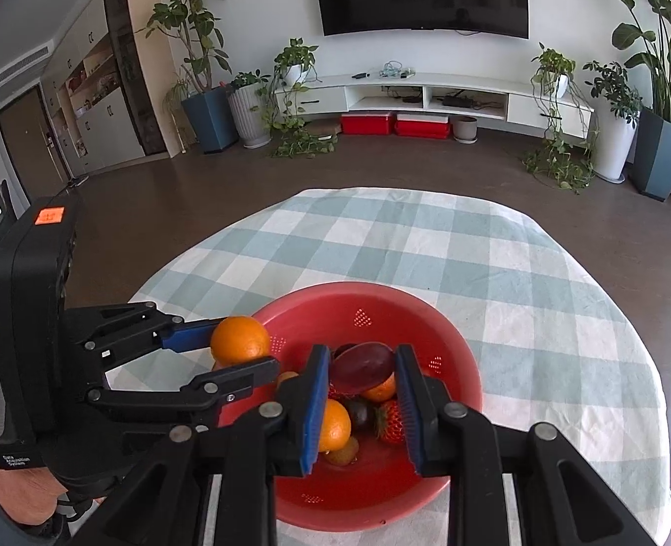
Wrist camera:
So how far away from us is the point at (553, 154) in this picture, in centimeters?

130.0cm.

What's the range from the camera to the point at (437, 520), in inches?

6.1in.

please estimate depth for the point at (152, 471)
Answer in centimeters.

5.0cm.

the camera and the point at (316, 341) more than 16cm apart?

Yep.

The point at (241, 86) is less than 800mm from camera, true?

Nope.

